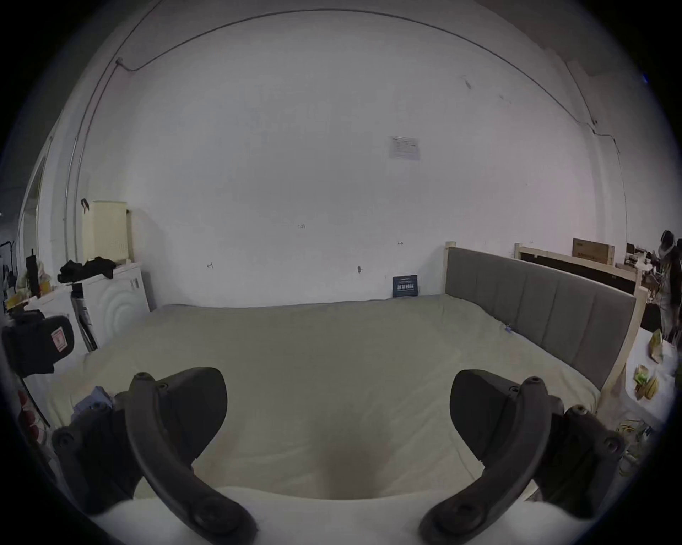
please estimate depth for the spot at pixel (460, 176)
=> 1.177 metres
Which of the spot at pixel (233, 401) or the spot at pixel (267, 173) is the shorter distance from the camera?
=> the spot at pixel (233, 401)
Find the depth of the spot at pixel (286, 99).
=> 0.974 metres
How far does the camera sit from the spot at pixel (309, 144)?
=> 1.063 metres
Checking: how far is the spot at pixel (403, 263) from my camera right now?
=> 1.265 metres
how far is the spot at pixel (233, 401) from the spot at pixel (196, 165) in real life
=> 1.400 metres
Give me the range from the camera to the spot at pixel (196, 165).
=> 1.003 metres
